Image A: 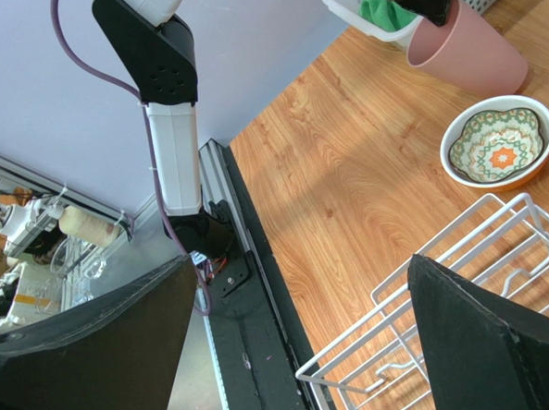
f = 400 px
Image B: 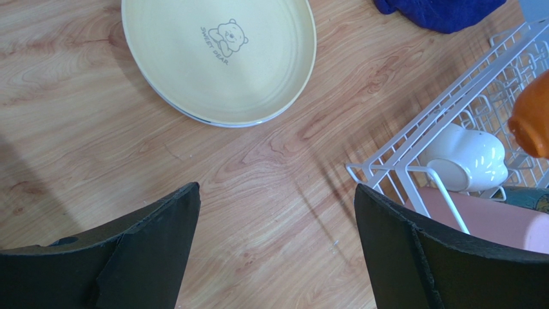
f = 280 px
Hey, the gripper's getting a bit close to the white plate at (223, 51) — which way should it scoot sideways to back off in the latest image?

Right

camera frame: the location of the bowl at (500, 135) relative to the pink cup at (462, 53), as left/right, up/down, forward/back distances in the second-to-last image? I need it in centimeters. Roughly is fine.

Right: 6 cm, then down: 9 cm, then forward: 3 cm

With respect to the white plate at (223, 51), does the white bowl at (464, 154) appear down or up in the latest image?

Down

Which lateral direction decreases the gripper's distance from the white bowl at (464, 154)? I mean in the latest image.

Right

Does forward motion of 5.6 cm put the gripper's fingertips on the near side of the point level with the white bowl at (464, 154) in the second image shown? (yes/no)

Yes

